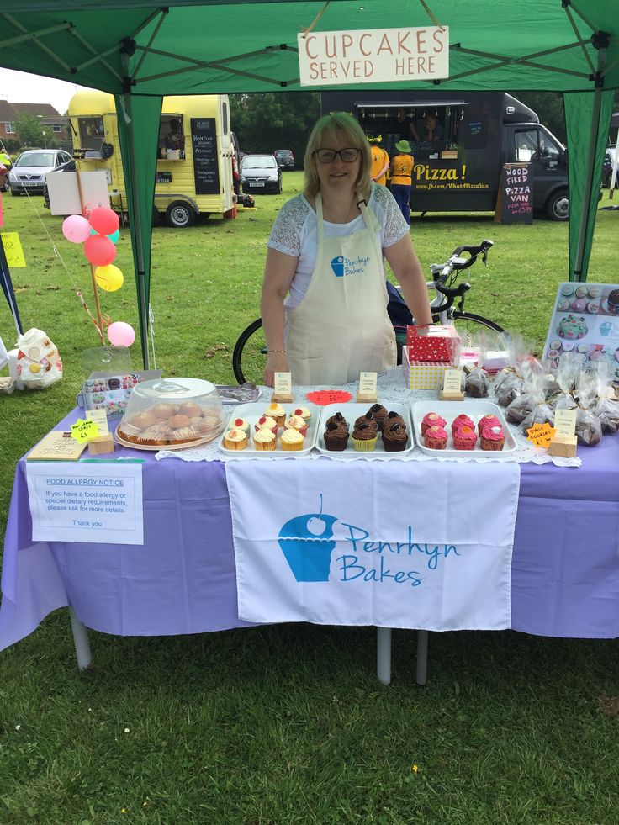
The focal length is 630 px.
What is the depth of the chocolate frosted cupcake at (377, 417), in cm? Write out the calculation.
Edges: (368, 410), (383, 430)
Actual span ≈ 7.7 cm
Apparent span = √((383 − 368)² + (430 − 410)²) = 25 px
Depth = focal length × actual span ÷ apparent span = 630 × 7.7 ÷ 25 = 194.0 cm
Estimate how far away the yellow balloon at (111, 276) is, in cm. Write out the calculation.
Edges: (94, 278), (124, 278)
Actual span ≈ 21.7 cm
Apparent span = 124 − 94 = 30 px
Depth = focal length × actual span ÷ apparent span = 630 × 21.7 ÷ 30 = 455.7 cm
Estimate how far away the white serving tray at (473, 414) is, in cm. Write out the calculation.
Edges: (412, 429), (511, 430)
Actual span ≈ 33.0 cm
Apparent span = √((511 − 412)² + (430 − 429)²) = 99 px
Depth = focal length × actual span ÷ apparent span = 630 × 33.0 ÷ 99 = 210.0 cm
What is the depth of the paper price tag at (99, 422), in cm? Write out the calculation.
Edges: (99, 409), (100, 435)
Actual span ≈ 8.2 cm
Apparent span = √((100 − 99)² + (435 − 409)²) = 26 px
Depth = focal length × actual span ÷ apparent span = 630 × 8.2 ÷ 26 = 198.7 cm
